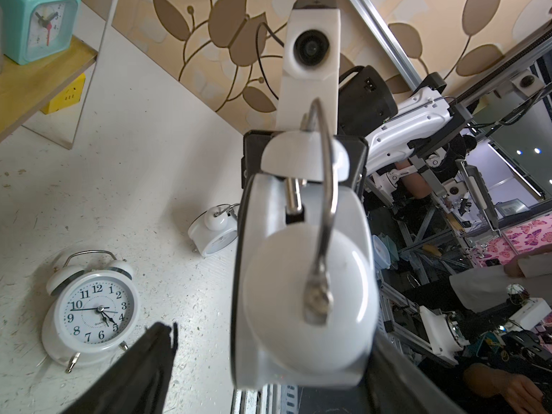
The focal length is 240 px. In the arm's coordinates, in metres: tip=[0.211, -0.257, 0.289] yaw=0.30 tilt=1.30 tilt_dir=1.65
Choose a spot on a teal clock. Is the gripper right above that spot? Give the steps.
Teal clock: at (39, 8)
Going straight down, the gripper lands at: (263, 334)
Offset right in the image ≈ -0.176 m
Offset up in the image ≈ 0.203 m
Image right, in the arm's axes = (cos(yaw), sin(yaw)) = (cos(0.30), sin(0.30)) = (0.955, 0.296)
Image up, in the arm's axes = (-sin(yaw), cos(yaw)) = (-0.296, 0.955)
Move = offset right × image right + offset up × image up = -0.176 × (0.955, 0.296) + 0.203 × (-0.296, 0.955) = (-0.228, 0.142) m
New position = tip + move = (0.211, -0.257) + (-0.228, 0.142) = (-0.017, -0.115) m
Length of the move = √((-0.228)² + 0.142²) = 0.269 m
Lined up (within 0.02 m)? 0.269 ≥ 0.02, so no
